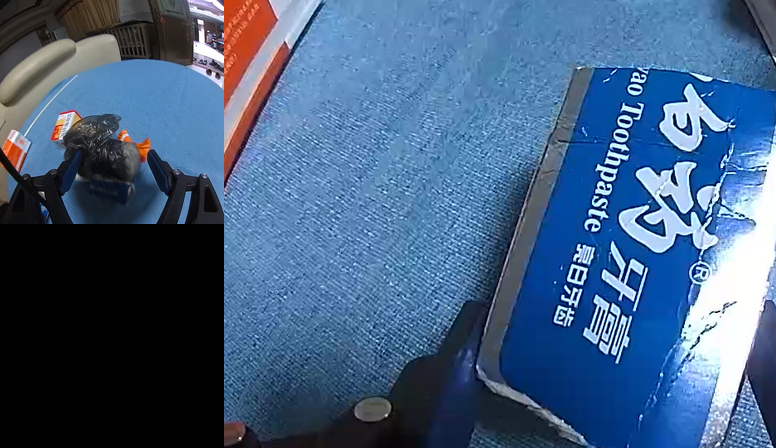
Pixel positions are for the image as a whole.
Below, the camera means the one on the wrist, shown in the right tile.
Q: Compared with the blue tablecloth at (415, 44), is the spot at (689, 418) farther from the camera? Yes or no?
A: no
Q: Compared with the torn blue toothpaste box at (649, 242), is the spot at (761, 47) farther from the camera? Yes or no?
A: yes
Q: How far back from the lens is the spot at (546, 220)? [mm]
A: 102mm
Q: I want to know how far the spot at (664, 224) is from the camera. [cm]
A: 9.5cm
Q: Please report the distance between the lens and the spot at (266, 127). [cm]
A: 20.1cm
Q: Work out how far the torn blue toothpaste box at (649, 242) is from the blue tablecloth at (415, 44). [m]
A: 0.158m
